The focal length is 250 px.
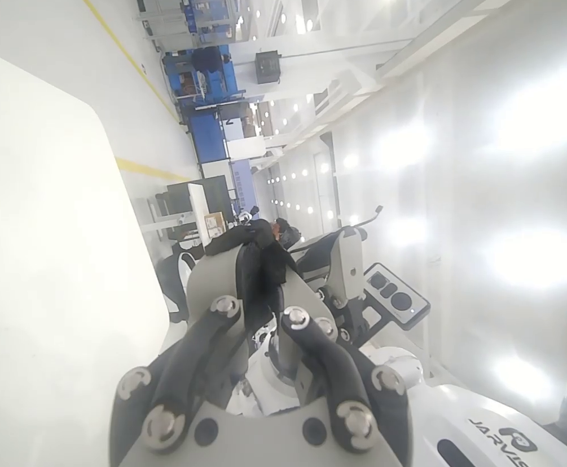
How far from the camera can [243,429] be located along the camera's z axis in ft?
0.20

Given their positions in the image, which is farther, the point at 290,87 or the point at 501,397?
the point at 290,87

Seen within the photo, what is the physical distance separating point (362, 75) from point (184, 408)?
674.9 centimetres

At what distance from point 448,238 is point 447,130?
175.2cm

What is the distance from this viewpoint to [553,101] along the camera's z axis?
328.9cm

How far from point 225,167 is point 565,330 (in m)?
6.78

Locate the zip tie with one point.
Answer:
(374, 214)

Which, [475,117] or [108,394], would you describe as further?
[475,117]

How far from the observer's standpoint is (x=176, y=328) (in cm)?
260.2

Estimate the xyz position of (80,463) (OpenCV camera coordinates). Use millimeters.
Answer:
(-263, 298, 284)

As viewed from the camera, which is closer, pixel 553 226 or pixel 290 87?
pixel 553 226

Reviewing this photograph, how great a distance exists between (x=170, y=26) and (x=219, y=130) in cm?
218.9

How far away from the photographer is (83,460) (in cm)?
29.0

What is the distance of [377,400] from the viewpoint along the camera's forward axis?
0.241 feet

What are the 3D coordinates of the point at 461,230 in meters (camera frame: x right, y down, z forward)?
(2.883, -0.013, 4.354)

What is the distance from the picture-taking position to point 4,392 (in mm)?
223

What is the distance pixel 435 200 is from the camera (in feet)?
15.43

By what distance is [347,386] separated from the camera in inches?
2.85
